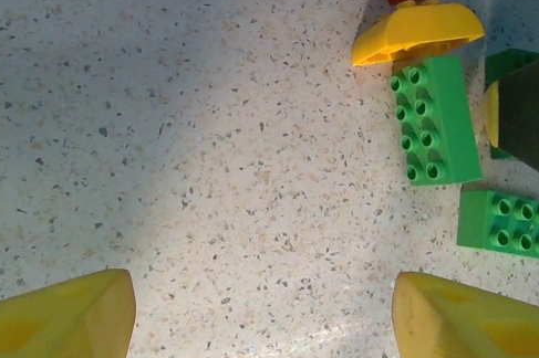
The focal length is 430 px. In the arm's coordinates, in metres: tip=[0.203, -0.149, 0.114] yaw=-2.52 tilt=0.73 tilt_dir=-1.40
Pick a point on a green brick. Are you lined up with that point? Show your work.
Green brick: at (432, 114)
Spot straight below the gripper: (179, 251)
Gap right in the picture ≈ 0.118 m
Gap up in the picture ≈ 0.065 m
Picture right, in the arm's axes = (cos(yaw), sin(yaw)) = (cos(-2.52), sin(-2.52)) = (-0.813, -0.582)
Picture up, in the arm's axes = (-sin(yaw), cos(yaw)) = (0.582, -0.813)
Move = gap right × picture right + gap up × picture up = 0.118 × (-0.813, -0.582) + 0.065 × (0.582, -0.813) = (-0.058, -0.122) m
Target = tip + move = (0.203, -0.149) + (-0.058, -0.122) = (0.145, -0.271) m
Length of the move = √((-0.058)² + (-0.122)²) = 0.135 m
Lined up (within 0.02 m)? 0.135 ≥ 0.02, so no
